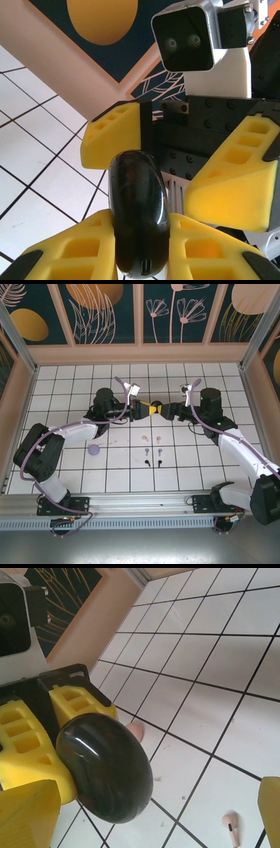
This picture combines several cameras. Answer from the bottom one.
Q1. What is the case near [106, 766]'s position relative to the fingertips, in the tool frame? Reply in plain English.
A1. Getting the fingertips onto the case near [106, 766] requires moving 1.9cm left, 1.2cm up and 0.0cm forward.

